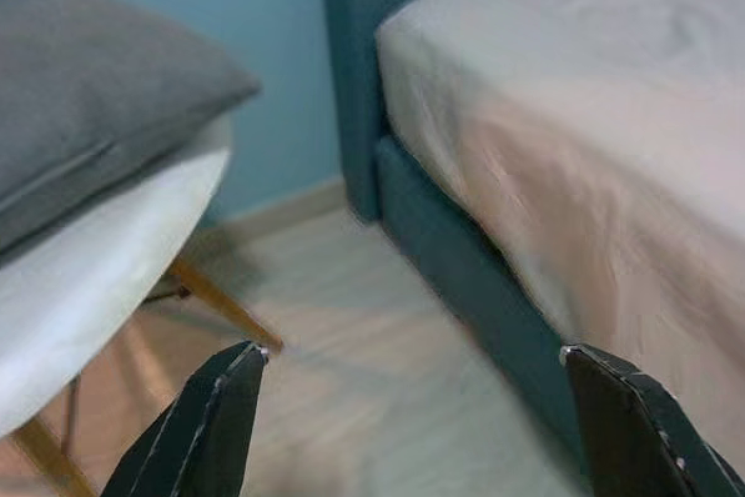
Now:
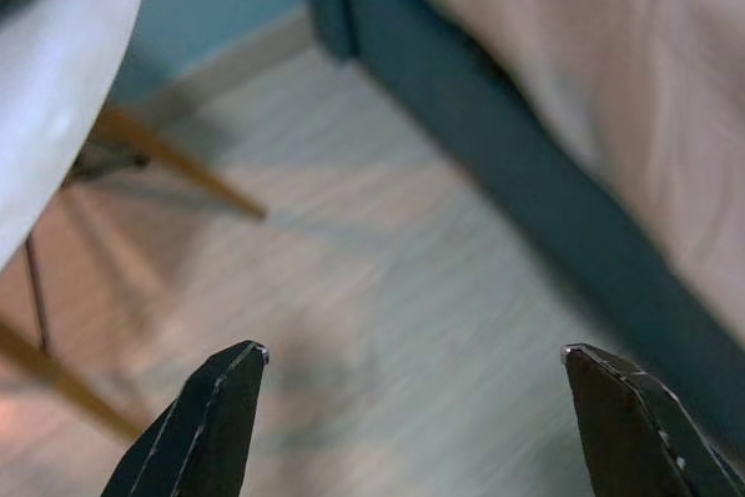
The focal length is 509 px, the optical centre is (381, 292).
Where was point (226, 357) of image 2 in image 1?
on the gripper
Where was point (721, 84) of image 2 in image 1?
[663, 289]
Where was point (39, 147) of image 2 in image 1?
[121, 287]
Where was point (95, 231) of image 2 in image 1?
[127, 345]
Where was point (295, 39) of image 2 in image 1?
[330, 200]
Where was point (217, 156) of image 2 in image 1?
[248, 290]
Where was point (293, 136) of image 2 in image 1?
[318, 280]
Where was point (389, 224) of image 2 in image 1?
[394, 367]
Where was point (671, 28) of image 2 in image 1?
[624, 242]
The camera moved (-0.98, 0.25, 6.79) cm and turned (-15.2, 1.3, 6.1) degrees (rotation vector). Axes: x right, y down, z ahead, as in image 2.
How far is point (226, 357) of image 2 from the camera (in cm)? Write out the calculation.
Same point in image 1: it moves with the camera, so can't triangulate
Depth by eye: about 9.4 cm
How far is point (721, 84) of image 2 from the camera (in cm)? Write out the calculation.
Same point in image 1: (663, 289)
Lens distortion: small
Without the rotation = (663, 289) rotated by (15.2, -1.3, -6.1) degrees = (651, 121)
Disparity in x = 651 - 721 = -70 px
Pixels from centre = 651 - 381 = 270 px
Depth = (focal length * move right - pixels from centre * move ahead) / disparity = (509 * (-0.98) - 270 * 6.79) / (-70) = (-498.82 - 1833.3) / (-70) = -2332.12 / (-70) = 33.3 cm
